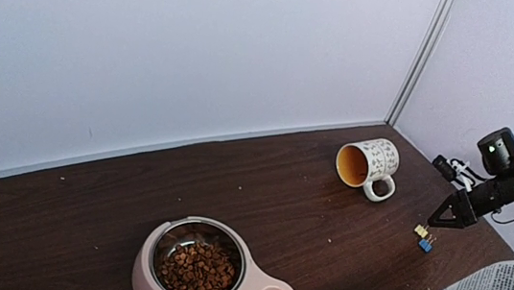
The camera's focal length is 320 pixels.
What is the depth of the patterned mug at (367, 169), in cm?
63.4
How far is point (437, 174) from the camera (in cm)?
78.3
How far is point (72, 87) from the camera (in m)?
0.461
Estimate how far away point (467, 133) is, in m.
0.750
